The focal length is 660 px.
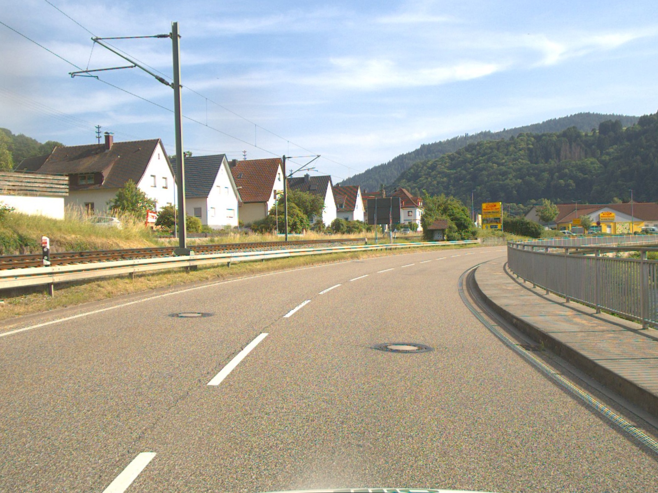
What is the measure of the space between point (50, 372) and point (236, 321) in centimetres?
494

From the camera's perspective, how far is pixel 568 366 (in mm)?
8091

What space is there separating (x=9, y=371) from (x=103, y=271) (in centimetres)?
870

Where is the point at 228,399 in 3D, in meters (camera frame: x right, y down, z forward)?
(-0.93, 1.36, 6.23)

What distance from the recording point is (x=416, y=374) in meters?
7.54

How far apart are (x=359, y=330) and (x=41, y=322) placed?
208 inches

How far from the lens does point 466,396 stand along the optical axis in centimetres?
653

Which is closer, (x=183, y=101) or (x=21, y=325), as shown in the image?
(x=21, y=325)

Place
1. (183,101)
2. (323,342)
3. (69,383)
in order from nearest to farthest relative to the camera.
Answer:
(69,383), (323,342), (183,101)

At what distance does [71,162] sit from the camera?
238 ft

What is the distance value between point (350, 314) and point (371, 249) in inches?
1423

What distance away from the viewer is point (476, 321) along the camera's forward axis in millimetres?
12828

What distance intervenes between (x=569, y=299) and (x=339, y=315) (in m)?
5.22

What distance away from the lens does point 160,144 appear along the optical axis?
234 ft

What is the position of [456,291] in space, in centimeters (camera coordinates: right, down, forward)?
(387, 131, 2007)

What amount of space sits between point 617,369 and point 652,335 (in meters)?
2.46

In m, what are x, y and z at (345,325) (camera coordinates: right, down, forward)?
(0.28, 1.33, 11.68)

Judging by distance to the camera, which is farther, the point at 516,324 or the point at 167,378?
the point at 516,324

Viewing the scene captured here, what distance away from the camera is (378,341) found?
990 cm

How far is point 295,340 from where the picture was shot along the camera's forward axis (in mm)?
9820

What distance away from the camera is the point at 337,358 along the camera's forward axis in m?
8.43

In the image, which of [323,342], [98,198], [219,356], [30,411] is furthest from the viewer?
[98,198]

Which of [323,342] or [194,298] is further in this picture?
[194,298]
